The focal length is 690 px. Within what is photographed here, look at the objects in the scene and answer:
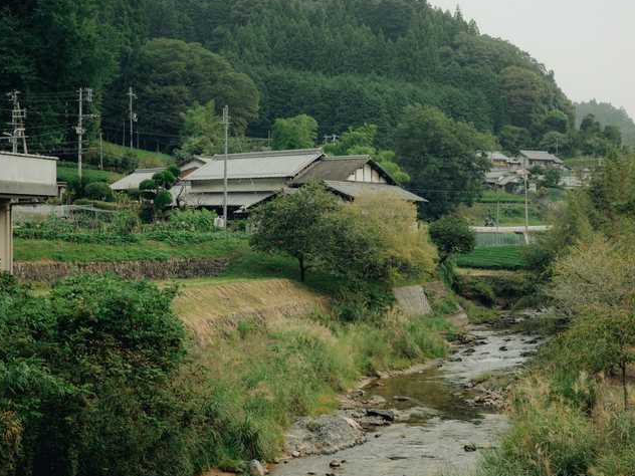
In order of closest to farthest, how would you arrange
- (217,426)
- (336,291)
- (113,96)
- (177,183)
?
1. (217,426)
2. (336,291)
3. (177,183)
4. (113,96)

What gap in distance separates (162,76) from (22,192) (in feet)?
198

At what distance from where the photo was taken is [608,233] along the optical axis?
111ft

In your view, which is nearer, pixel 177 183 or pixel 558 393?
pixel 558 393

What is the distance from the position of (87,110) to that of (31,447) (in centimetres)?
4747

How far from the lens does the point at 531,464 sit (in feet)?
40.2

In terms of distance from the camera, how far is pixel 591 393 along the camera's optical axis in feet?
55.9

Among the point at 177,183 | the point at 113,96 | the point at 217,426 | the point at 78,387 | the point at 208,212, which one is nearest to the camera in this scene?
the point at 78,387

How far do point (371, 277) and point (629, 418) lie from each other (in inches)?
909

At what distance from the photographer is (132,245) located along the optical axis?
31541 mm

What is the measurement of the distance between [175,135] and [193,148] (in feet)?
36.7

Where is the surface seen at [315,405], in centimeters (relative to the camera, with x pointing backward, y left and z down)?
(-2110, 4, 509)

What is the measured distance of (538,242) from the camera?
139ft

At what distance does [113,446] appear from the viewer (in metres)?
12.4

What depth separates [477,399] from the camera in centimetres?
2259

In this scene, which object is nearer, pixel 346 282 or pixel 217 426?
pixel 217 426

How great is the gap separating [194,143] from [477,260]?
3002 cm

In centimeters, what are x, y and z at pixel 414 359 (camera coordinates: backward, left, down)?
(-2935, -414, 516)

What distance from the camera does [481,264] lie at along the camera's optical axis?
52.3 m

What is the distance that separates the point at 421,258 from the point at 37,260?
18.3 m

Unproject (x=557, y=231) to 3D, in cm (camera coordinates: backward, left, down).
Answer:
(-3985, -1401, -38)

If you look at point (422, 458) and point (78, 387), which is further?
point (422, 458)

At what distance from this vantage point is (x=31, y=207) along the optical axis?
36.4m
